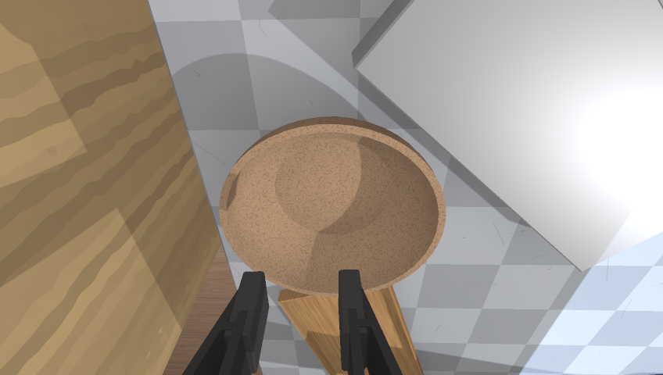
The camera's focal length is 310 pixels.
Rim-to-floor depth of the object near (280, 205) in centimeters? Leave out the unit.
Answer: 3.1
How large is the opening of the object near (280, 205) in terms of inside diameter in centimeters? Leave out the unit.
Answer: 10.4
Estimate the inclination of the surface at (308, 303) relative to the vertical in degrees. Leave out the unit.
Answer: 90
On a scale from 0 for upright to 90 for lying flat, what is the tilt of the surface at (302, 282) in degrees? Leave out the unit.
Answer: 5
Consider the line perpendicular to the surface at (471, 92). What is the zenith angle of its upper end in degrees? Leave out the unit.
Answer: 0
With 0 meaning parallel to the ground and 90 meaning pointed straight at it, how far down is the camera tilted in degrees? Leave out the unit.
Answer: 55
